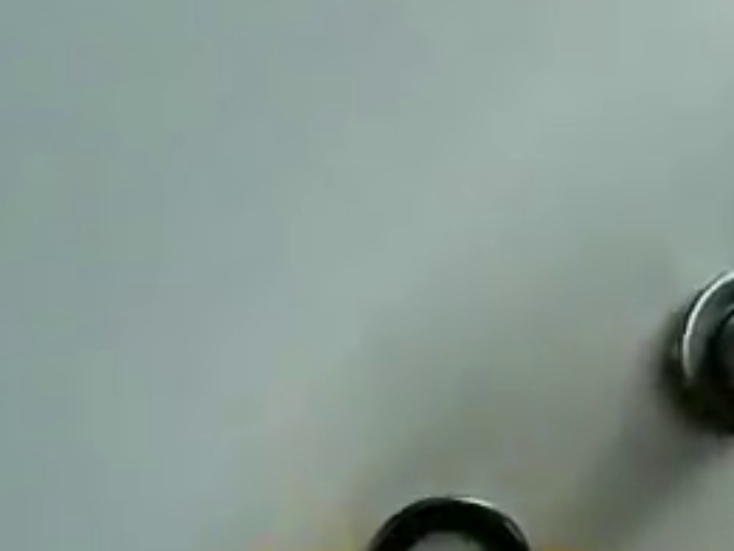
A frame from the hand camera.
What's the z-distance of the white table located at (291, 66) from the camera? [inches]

5.8

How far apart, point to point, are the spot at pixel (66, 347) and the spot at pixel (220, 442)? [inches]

2.0

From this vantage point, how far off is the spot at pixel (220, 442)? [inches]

5.3

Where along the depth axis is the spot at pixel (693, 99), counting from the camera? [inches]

5.2

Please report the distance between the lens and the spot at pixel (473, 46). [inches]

5.6

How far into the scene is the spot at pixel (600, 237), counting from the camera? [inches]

5.1

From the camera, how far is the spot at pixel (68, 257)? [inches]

5.8

